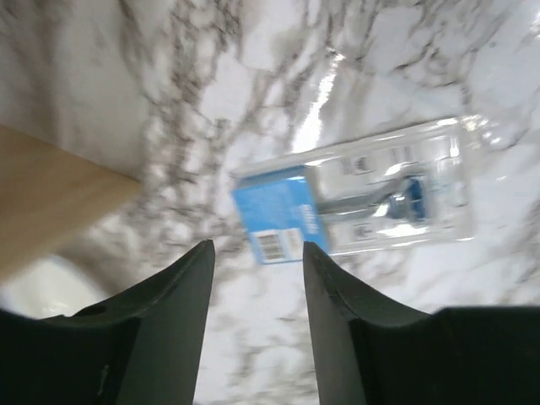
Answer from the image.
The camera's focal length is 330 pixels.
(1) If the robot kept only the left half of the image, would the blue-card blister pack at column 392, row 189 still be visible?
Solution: no
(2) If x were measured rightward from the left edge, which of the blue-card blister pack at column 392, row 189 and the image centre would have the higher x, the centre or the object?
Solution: the object
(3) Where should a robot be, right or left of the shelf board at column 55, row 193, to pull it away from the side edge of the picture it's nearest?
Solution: right
